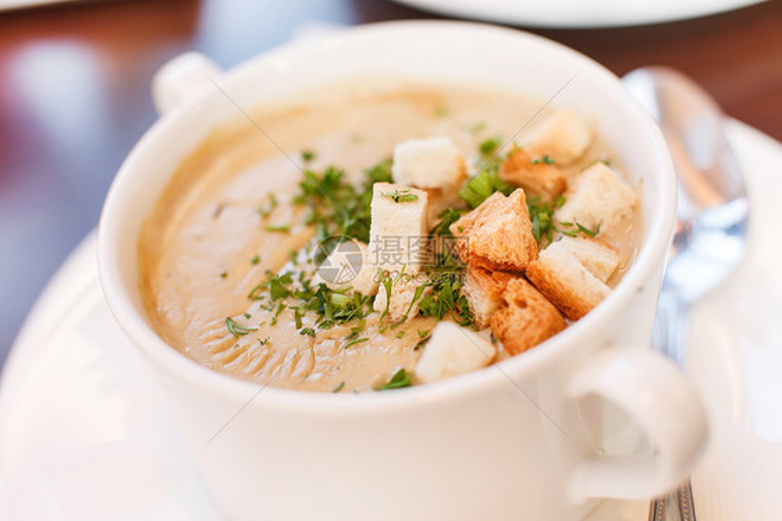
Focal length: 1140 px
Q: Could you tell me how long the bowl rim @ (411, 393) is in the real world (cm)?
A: 10.5 cm
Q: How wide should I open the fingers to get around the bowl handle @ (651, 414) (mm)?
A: 25 mm
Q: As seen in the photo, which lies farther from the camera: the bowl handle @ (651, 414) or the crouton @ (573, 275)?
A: the crouton
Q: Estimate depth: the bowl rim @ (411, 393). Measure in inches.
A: 7.8 in
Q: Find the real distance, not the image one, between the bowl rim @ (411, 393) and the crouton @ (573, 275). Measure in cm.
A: 4.7 cm
